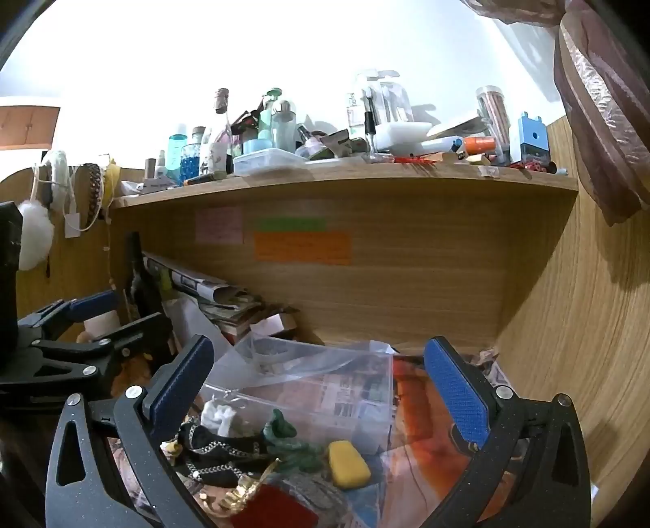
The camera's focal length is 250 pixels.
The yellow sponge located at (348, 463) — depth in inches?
8.4
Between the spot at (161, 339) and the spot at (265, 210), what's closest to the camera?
spot at (161, 339)
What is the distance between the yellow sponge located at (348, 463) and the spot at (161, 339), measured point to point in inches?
9.1
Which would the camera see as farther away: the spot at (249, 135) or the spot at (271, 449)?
spot at (249, 135)
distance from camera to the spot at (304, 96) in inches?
17.5
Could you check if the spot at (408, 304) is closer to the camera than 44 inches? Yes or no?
yes
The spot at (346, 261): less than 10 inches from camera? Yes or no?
no
